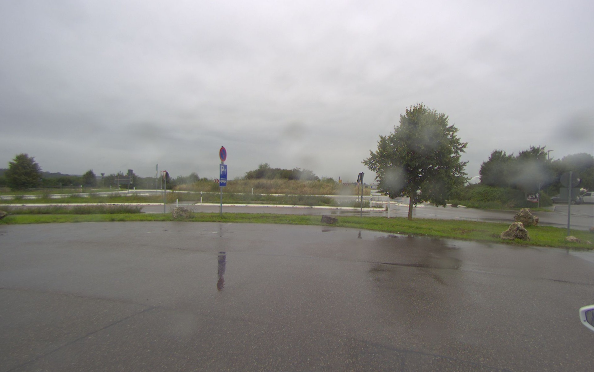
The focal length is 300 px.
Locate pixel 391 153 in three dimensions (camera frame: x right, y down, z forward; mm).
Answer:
(4503, -1632, 14843)

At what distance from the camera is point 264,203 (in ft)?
97.1

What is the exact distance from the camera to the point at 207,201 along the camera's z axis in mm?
30196

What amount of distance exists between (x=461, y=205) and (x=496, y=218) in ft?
62.2

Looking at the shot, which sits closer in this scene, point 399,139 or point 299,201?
point 399,139

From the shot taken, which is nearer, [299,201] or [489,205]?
[299,201]

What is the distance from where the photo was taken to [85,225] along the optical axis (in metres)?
9.32

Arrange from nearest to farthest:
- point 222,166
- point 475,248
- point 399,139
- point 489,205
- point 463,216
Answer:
1. point 475,248
2. point 222,166
3. point 399,139
4. point 463,216
5. point 489,205

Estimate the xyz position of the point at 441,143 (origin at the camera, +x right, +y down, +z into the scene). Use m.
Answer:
(6.58, -1.99, 14.10)

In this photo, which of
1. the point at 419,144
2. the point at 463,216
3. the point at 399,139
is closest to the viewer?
the point at 419,144

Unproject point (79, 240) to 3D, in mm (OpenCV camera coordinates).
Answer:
(-5167, 1175, 7178)

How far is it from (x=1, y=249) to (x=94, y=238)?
1.63 meters

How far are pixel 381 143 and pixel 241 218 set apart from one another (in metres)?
8.11

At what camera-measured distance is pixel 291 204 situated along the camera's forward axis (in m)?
29.2

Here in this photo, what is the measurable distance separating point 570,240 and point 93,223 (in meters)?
15.0

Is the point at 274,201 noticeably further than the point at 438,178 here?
Yes

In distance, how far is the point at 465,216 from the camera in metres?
19.1

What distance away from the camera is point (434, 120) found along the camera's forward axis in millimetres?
14184

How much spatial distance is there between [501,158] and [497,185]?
3452 millimetres

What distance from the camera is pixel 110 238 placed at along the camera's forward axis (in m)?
7.49

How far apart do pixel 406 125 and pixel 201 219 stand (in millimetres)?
10346

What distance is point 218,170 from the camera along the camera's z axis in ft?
40.6

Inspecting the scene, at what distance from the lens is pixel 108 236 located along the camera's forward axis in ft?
25.0
